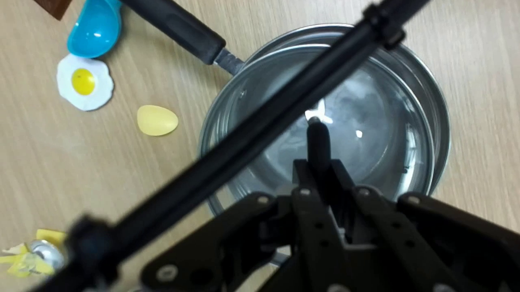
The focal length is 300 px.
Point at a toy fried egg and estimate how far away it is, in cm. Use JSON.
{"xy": [85, 83], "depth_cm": 34.3}
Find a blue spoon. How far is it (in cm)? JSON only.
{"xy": [94, 33], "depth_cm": 31.7}
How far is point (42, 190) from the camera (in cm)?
39.1
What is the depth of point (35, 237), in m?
0.409
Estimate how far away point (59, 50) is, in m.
0.345
